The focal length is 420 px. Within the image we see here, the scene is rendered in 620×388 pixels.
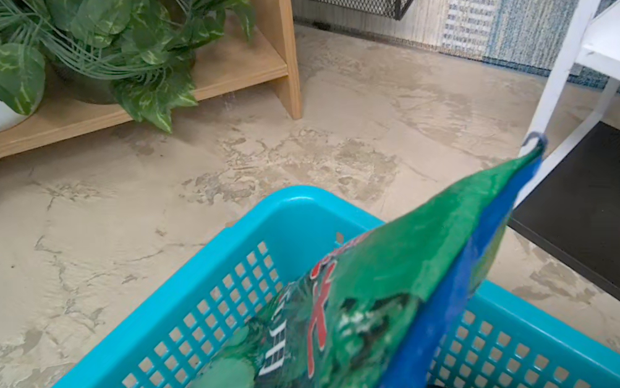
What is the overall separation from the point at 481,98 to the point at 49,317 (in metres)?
0.536

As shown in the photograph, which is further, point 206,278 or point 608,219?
point 608,219

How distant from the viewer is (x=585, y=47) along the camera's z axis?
277 mm

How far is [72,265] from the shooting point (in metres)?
0.400

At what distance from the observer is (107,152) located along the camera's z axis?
0.500 metres

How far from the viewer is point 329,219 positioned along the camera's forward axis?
29.9 cm

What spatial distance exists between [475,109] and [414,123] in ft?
0.286

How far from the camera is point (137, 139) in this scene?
1.684 ft

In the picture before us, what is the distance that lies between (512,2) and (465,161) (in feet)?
0.872

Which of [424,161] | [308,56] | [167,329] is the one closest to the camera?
[167,329]

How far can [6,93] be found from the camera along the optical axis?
12.68 inches

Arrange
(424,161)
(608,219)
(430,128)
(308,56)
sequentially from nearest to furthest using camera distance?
(608,219), (424,161), (430,128), (308,56)

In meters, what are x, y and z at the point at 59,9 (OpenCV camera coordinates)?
(-0.201, -0.138, 0.341)

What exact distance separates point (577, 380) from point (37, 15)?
1.437 feet

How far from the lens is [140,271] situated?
39.0 cm

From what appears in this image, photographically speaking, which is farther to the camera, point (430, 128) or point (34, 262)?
point (430, 128)

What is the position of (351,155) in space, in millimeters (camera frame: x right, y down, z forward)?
(49, -42, 482)

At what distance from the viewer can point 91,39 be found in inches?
14.01

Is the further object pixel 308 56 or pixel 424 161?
pixel 308 56

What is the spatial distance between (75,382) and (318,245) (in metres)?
0.166

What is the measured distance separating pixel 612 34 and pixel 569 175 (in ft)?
0.601

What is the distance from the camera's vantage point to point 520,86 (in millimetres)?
568

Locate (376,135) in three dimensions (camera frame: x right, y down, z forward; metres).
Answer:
(0.083, -0.068, 0.506)
